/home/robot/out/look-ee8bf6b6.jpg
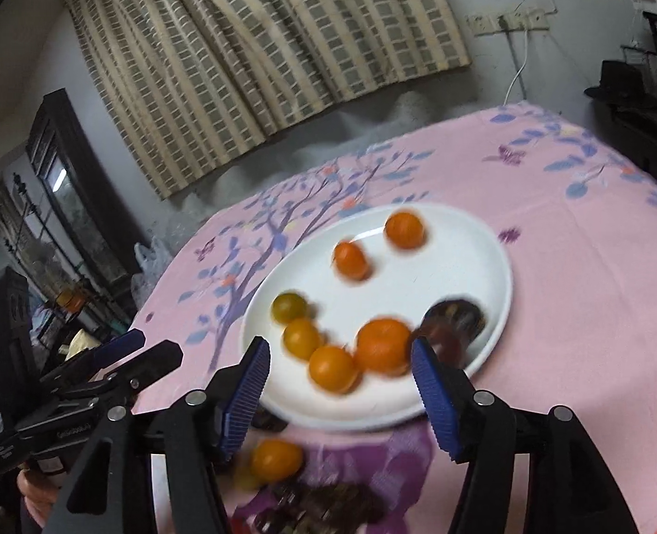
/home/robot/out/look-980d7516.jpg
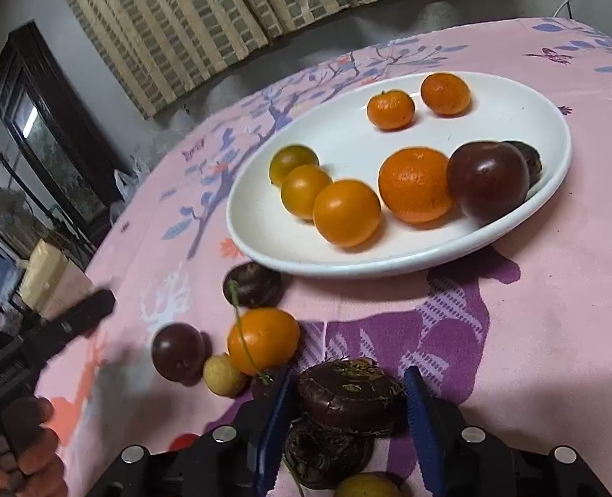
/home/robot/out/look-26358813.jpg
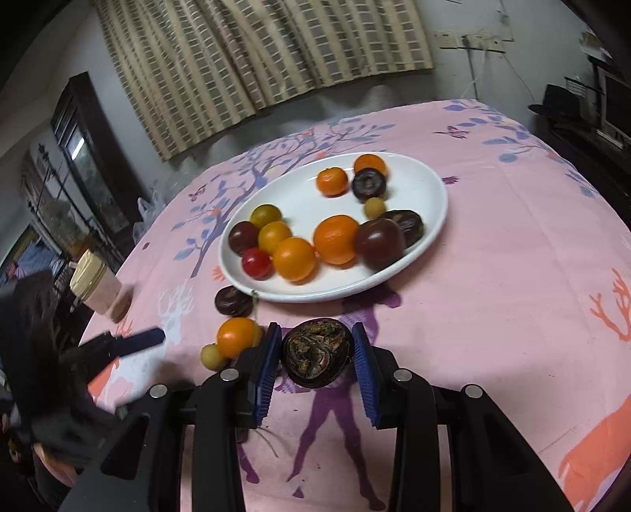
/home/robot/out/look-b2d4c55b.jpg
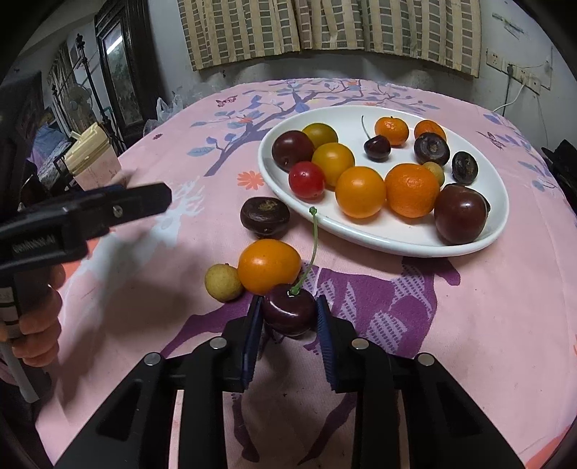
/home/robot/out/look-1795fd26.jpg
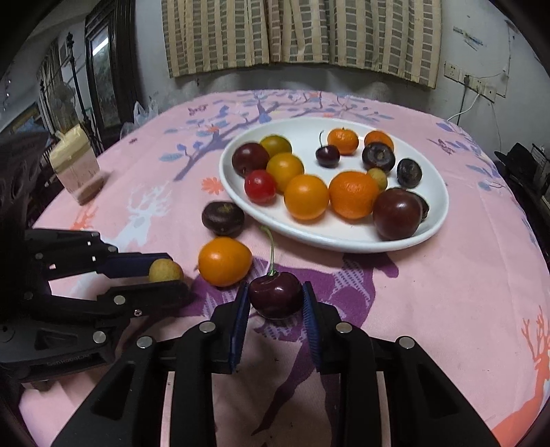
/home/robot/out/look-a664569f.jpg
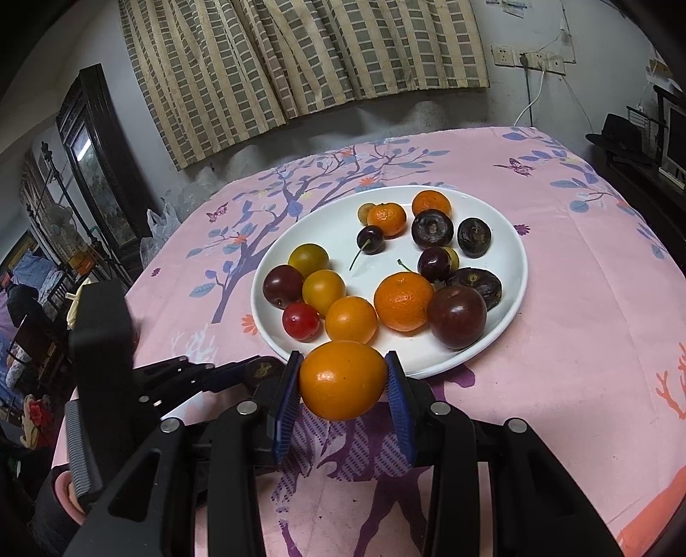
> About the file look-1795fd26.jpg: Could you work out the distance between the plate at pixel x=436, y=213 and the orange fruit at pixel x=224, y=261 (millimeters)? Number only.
190
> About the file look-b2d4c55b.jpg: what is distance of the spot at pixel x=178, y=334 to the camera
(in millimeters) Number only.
131
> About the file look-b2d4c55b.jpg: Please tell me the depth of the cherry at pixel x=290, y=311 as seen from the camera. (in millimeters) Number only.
109
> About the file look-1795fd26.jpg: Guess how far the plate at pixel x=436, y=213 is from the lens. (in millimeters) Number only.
158
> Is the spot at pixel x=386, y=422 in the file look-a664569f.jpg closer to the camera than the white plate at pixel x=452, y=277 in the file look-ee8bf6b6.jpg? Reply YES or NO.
YES
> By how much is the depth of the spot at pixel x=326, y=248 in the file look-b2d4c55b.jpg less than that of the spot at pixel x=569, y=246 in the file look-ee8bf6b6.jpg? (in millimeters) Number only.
37
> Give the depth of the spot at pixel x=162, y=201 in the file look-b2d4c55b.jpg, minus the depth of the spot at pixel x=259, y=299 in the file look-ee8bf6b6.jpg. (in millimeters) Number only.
-204
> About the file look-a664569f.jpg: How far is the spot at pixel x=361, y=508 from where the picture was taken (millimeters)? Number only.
122
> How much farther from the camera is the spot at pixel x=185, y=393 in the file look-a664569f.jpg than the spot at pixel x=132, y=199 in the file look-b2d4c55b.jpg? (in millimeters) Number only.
69
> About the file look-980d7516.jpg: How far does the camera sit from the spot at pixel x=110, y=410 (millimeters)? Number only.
215
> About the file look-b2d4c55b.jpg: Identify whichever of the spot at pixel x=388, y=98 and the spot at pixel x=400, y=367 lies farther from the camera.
spot at pixel x=388, y=98
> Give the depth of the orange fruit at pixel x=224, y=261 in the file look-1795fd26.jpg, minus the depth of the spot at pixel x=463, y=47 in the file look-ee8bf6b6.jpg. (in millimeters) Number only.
-475
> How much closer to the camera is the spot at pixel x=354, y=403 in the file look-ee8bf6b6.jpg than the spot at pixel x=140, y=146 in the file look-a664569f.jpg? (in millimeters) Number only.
822
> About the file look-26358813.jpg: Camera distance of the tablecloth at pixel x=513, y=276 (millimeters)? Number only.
147
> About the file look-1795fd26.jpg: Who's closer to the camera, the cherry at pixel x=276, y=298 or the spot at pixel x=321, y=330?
spot at pixel x=321, y=330
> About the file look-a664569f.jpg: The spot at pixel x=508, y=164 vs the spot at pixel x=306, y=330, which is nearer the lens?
spot at pixel x=306, y=330
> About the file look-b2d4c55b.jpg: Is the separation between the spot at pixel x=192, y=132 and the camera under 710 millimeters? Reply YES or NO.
YES
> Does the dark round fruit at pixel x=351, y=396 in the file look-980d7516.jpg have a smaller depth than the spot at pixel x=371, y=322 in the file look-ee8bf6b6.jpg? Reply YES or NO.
YES
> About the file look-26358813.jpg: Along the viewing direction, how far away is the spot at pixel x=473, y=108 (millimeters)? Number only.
394
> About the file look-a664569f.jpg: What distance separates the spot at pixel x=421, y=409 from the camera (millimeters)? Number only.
79
